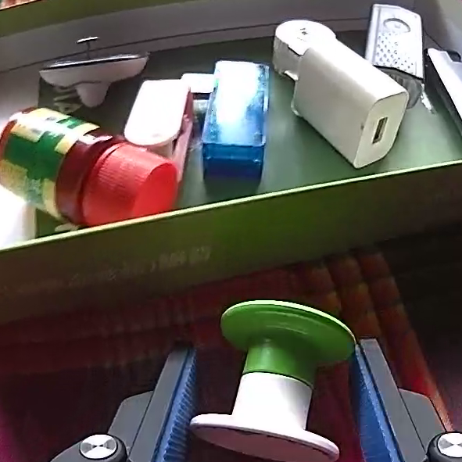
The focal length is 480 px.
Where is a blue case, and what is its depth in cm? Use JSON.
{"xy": [234, 130], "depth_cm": 16.3}
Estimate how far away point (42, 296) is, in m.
0.12
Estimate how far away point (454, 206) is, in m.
0.16
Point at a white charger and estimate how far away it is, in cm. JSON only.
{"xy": [343, 94], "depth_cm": 16.4}
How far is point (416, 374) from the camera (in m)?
0.13
